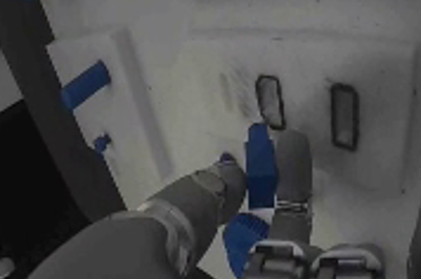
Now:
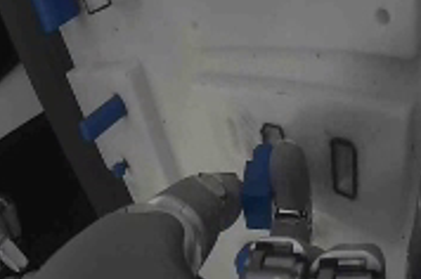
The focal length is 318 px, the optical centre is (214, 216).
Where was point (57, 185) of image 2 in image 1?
[35, 174]
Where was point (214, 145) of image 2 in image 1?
[204, 106]
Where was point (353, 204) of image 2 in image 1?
[354, 156]
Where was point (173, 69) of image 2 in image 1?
[161, 29]
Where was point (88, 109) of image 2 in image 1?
[67, 78]
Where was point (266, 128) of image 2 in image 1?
[261, 81]
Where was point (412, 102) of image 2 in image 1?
[416, 45]
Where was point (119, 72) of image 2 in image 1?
[103, 36]
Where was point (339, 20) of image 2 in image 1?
out of view
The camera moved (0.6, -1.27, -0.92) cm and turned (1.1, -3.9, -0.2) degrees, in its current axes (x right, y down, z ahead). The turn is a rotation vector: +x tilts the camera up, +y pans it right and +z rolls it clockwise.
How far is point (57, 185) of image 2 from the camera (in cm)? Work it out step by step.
In image 1: (35, 174)
Lens distortion: too large to triangulate
Depth ≈ 118.0 cm
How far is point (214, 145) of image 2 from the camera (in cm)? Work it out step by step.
In image 1: (204, 106)
Lens distortion: too large to triangulate
Depth ≈ 18.2 cm
